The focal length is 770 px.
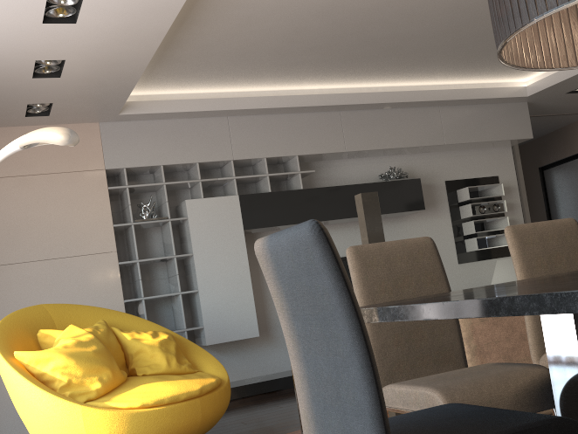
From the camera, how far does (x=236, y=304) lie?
6.78 metres

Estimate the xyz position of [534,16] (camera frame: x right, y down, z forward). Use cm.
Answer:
(62, -50, 193)

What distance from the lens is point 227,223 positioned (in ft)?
22.5

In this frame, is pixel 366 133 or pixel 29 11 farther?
pixel 366 133

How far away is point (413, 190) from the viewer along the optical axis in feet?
25.0

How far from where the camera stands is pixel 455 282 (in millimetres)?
8091

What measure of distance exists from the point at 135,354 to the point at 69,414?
0.96m

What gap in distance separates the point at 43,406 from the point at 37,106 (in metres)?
2.72

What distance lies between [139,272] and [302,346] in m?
5.02

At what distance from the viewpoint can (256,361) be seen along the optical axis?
717 cm

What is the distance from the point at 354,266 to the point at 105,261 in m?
4.13

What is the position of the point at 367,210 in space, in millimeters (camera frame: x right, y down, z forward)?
(389, -34, 3808)

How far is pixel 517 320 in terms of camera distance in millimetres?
3816

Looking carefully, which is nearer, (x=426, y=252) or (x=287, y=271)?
(x=287, y=271)

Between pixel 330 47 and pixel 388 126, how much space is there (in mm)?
1730

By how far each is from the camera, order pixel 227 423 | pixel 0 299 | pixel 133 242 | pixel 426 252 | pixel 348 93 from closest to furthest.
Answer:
pixel 426 252
pixel 227 423
pixel 0 299
pixel 133 242
pixel 348 93

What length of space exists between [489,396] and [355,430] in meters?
0.87

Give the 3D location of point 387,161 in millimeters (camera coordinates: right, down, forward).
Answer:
(1026, -571, 8000)

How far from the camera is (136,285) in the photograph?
6.66m

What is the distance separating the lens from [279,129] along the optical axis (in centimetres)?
718

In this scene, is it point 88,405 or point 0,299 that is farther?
point 0,299

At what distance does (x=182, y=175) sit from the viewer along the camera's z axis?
715 cm

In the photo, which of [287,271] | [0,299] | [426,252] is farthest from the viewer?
[0,299]
